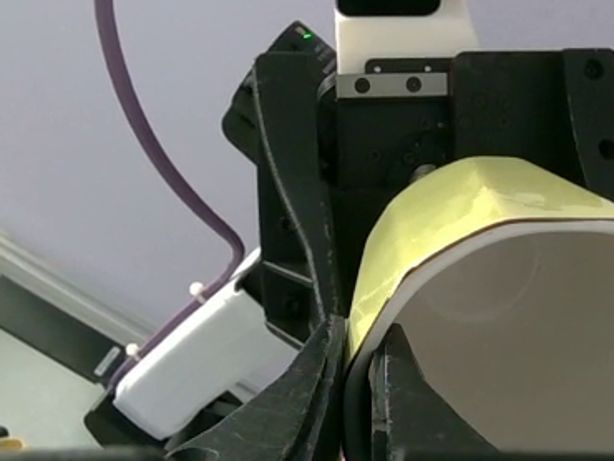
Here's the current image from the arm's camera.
Question: If I'm looking through this camera, how far away is the spot at pixel (x=148, y=415) (centimetres)?
Answer: The z-distance from the camera to the spot at pixel (x=148, y=415) is 49 cm.

Question: If I'm looking through this camera, how far away is the spot at pixel (x=87, y=52) (centimetres)?
Answer: The z-distance from the camera to the spot at pixel (x=87, y=52) is 74 cm.

Question: If I'm looking through this camera, how far away is the spot at pixel (x=339, y=231) (centimetres)?
Answer: The z-distance from the camera to the spot at pixel (x=339, y=231) is 25 cm.

Question: If I'm looking through this camera, how far away is the spot at pixel (x=477, y=101) (centimetres)?
Answer: The z-distance from the camera to the spot at pixel (x=477, y=101) is 24 cm.

Question: If I'm looking through this camera, how far away is the spot at pixel (x=113, y=239) (centimetres)?
Answer: The z-distance from the camera to the spot at pixel (x=113, y=239) is 84 cm.

